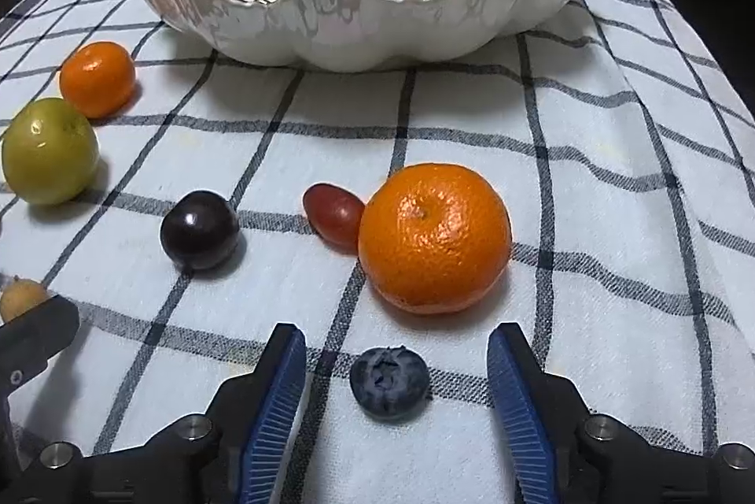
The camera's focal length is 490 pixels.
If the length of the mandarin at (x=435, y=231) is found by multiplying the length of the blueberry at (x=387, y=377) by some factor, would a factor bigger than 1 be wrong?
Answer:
no
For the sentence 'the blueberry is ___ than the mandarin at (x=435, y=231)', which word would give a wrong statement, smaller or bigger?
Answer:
bigger
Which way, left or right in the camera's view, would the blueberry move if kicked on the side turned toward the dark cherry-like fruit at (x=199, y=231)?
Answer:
right
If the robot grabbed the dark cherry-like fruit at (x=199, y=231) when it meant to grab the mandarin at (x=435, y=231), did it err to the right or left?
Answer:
left
